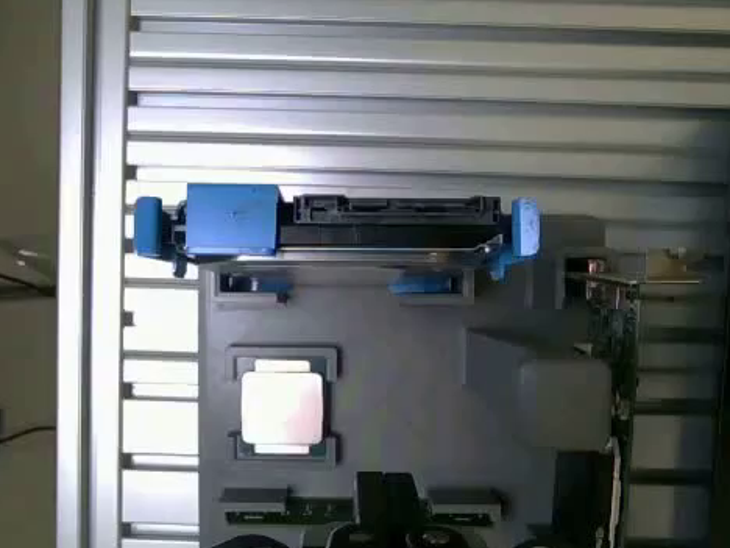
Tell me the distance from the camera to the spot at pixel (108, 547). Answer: 32.9 cm
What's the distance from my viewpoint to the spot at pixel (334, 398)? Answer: 32.6 cm
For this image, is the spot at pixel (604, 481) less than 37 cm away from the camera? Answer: Yes
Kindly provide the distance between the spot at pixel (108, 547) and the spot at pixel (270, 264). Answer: 23.2 cm
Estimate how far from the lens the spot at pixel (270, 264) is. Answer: 20.2 cm
